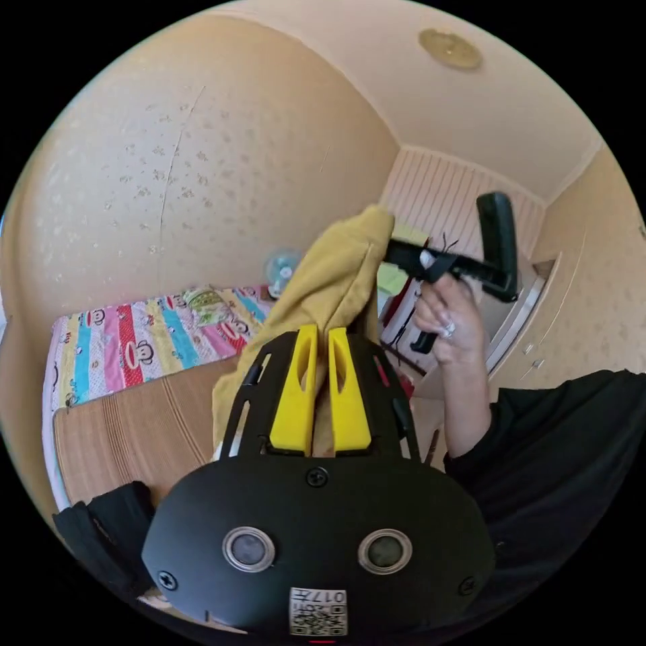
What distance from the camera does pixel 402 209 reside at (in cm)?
220.7

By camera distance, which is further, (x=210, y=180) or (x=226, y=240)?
(x=226, y=240)

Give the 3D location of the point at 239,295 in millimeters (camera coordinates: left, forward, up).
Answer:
(790, 1578, 314)

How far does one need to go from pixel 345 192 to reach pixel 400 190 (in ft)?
2.939

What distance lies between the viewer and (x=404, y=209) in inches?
86.28

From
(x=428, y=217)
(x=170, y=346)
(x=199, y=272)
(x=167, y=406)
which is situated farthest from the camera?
(x=428, y=217)

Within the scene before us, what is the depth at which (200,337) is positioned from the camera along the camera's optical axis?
1.038 meters

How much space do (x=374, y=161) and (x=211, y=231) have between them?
2225 millimetres

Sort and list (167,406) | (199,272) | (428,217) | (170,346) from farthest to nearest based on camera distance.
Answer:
(428,217), (199,272), (170,346), (167,406)

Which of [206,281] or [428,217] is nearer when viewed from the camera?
[206,281]

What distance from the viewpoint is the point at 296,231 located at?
1843 millimetres

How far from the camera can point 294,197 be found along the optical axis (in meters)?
1.585

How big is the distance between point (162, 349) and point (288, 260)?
1.188 metres

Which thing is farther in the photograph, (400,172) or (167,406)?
(400,172)

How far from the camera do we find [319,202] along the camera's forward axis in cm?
182.3

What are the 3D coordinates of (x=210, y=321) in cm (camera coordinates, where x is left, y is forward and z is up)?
(81.1, 117.7, 6.2)

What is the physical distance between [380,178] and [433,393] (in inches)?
119.00

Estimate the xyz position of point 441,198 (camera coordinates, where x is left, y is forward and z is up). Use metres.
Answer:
(-1.469, 1.838, 1.703)

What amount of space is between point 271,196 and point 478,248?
7.681 feet

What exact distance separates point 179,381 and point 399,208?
3.005 meters

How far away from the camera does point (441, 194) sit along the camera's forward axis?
1.819 metres

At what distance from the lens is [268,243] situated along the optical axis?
5.553ft

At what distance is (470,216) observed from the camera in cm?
167.0
